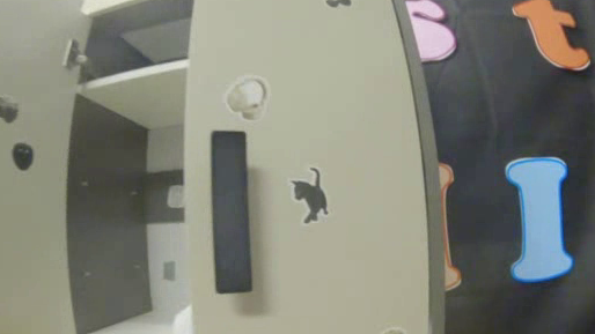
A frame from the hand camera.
### Not the pixel distance, the real one: how far is point (27,52) from point (13,112)?
10.6 cm

### what depth is point (499,56) at
85.4 cm

### Which one is less deep in the scene, point (13,112) or point (502,34)?
Point (13,112)

### In terms of distance from the camera, by what margin does point (499,219) exceed point (27,52)?
36.4 cm

### i need the depth for point (340,64)
40.6 cm

### depth from camera for point (309,90)
38.3 cm

### Compute the norm of the vector from point (499,219) to point (340,64).
61.1 cm

